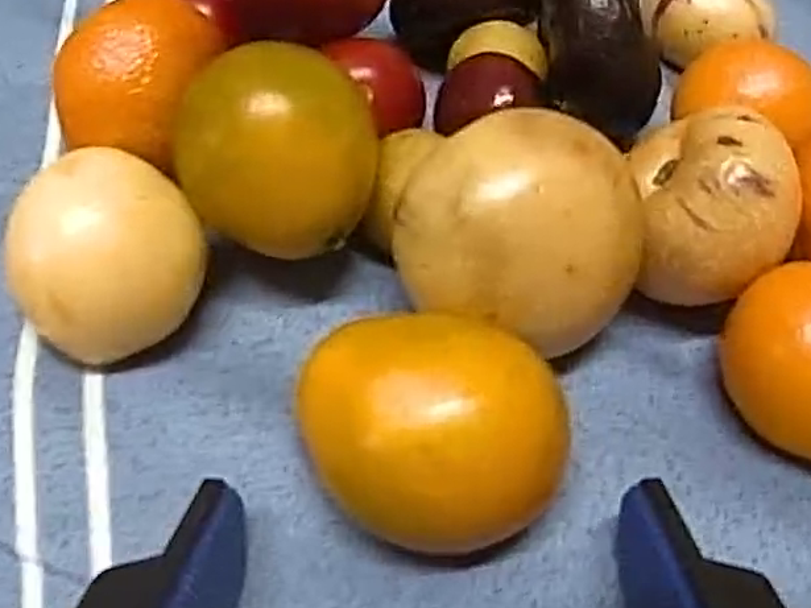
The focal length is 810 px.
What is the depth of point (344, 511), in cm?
11.9
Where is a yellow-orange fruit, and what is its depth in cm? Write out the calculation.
Location: (431, 433)
Edges: (298, 434), (570, 434)
Apparent size = 570 - 298 = 272 px
Actual size ≈ 4.0 cm
Depth = focal length * actual size / apparent size = 810 * 4.0 / 272 = 11.9 cm
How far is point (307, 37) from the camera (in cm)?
17.4
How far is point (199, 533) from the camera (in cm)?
10.1
